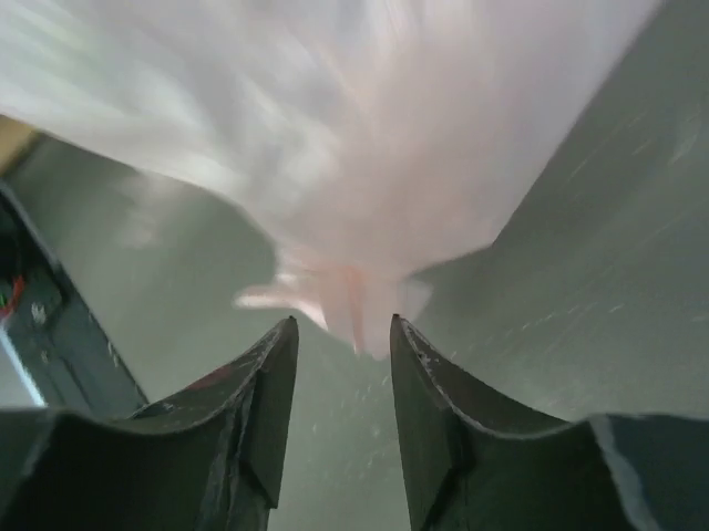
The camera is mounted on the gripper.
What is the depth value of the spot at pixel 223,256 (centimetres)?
About 42.4 cm.
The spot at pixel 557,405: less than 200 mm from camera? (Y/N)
N.
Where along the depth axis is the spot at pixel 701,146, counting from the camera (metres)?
About 0.296 m.
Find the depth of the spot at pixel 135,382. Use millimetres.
About 456 mm.
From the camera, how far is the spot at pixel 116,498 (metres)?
About 0.041 m.
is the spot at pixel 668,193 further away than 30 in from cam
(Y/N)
N.
